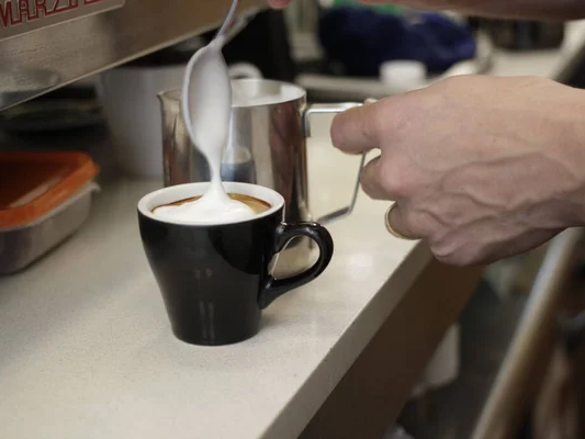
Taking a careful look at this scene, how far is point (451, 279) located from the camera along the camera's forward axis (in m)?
0.77

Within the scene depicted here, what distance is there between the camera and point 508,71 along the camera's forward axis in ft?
4.66

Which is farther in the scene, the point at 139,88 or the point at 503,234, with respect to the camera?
the point at 139,88

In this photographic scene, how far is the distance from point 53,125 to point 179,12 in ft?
0.93

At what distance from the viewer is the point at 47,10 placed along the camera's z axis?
498 mm

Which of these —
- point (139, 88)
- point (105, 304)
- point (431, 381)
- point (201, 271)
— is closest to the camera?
point (201, 271)

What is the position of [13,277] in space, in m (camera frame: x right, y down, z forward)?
(-0.20, 0.04, 0.59)

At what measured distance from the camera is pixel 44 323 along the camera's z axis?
0.52m

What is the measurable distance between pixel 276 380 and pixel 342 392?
0.08 meters

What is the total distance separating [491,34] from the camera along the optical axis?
1.67 meters

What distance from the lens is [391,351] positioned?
603mm

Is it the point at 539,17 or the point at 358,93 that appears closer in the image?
the point at 539,17

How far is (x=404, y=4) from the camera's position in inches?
28.3

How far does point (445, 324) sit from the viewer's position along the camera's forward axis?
0.75 metres

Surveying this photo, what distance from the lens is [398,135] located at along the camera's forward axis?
1.75ft

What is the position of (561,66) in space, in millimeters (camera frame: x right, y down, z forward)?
(470, -268, 1416)

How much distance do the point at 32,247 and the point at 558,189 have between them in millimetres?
371

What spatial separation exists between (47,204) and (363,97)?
65 centimetres

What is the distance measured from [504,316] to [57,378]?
832mm

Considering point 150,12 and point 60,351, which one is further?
point 150,12

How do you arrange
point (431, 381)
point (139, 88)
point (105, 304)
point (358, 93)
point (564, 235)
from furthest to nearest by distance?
point (564, 235)
point (358, 93)
point (431, 381)
point (139, 88)
point (105, 304)

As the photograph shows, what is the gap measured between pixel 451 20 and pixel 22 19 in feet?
3.50

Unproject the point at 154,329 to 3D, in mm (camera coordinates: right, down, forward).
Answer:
(-87, 69, 511)
